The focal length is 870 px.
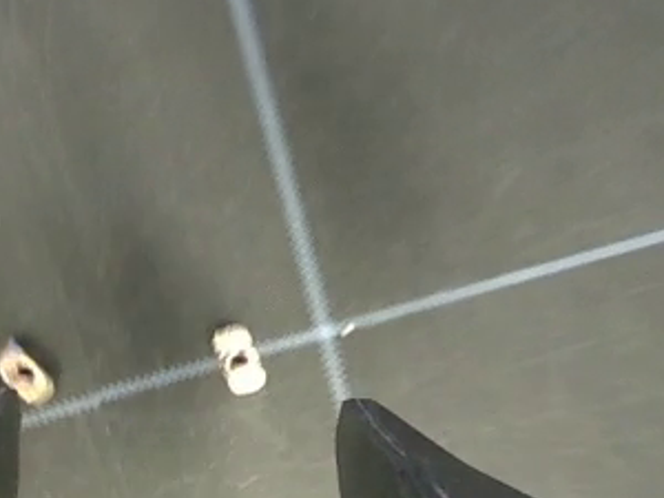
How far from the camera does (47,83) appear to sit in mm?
185

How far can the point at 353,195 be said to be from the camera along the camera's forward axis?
20.0 centimetres

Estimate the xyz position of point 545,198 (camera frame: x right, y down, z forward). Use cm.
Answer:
(4.8, -1.1, 20.8)

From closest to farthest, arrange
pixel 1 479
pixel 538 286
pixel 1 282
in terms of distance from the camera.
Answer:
pixel 1 479 < pixel 1 282 < pixel 538 286

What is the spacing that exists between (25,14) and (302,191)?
7.1cm

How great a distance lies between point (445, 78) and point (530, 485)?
0.099m

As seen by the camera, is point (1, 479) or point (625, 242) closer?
point (1, 479)

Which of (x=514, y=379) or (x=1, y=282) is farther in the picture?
(x=514, y=379)

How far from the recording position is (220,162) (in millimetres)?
194

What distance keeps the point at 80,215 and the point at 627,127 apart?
0.125 metres

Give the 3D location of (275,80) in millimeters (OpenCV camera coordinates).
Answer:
(-13, -37, 194)

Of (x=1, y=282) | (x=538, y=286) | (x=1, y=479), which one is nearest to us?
(x=1, y=479)

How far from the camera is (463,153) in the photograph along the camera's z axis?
0.204 m

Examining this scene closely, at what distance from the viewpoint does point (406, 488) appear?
0.105m

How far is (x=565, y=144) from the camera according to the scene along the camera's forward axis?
0.208 meters

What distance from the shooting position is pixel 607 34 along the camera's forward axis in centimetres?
20.6

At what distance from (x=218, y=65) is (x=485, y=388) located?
97 mm

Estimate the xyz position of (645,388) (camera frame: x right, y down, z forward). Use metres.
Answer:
(0.074, 0.034, 0.219)

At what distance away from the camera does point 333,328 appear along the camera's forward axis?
0.203m

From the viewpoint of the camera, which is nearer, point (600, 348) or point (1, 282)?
point (1, 282)

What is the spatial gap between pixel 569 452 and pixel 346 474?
0.095m

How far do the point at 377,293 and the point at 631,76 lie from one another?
0.074 meters

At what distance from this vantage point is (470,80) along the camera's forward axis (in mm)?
202
